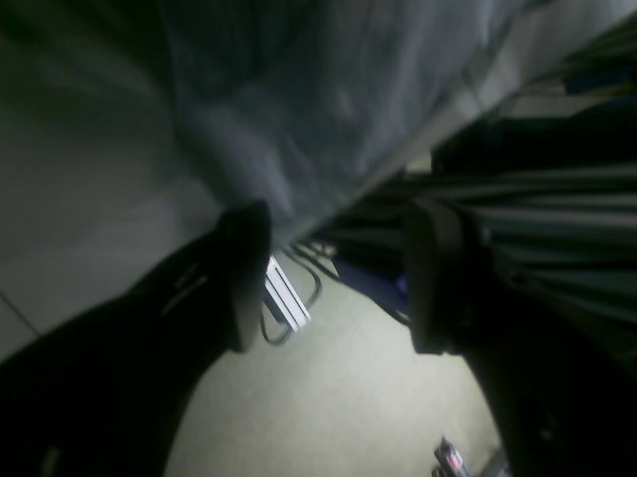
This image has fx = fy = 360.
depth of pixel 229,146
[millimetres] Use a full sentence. From the lens, pixel 229,146 is about 148 millimetres away.
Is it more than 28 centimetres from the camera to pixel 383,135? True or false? False
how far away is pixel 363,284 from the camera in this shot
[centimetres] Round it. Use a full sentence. In camera coordinates, pixel 363,284 has a depth of 36 centimetres.
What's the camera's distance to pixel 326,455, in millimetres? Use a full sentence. From the viewpoint of this photo, pixel 326,455 is 1075 millimetres away.
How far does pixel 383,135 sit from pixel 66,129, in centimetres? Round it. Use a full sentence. The distance separating pixel 66,129 and pixel 383,135 is roughly 13 centimetres.
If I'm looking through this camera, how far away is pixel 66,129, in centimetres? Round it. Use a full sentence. The estimated depth of pixel 66,129 from the camera is 13 centimetres.
